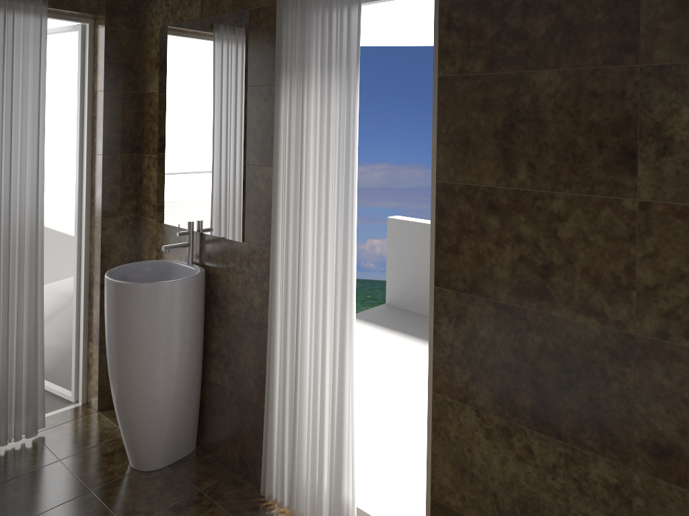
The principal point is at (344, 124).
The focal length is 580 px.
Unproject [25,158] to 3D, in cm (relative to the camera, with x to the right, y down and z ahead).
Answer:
(-159, 17, 290)

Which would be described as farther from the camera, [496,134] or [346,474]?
[346,474]

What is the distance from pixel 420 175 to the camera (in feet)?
54.1

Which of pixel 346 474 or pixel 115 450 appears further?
pixel 115 450

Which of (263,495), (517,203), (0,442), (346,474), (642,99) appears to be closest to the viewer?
(642,99)

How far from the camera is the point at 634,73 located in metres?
1.55

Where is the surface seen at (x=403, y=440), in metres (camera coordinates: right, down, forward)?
(0.31, 1.65, 3.04)

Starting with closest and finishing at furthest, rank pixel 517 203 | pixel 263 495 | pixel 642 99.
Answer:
pixel 642 99 < pixel 517 203 < pixel 263 495

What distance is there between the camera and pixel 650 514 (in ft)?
4.95

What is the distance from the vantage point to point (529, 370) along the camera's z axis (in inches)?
68.4

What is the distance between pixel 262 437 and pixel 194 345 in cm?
50

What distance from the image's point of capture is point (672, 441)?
148 centimetres

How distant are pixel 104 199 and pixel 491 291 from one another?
2.29 meters

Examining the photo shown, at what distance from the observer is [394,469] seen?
2772 mm

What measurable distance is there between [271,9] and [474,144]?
3.84ft

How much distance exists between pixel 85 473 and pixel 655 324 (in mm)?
2541

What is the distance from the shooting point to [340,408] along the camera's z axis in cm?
218

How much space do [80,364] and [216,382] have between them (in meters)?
1.03

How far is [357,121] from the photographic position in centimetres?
219

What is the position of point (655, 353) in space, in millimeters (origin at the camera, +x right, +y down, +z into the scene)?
(805, 593, 1507)

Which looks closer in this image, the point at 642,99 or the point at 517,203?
the point at 642,99

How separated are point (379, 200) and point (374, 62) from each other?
3.98m

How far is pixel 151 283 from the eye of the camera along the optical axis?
2.56m
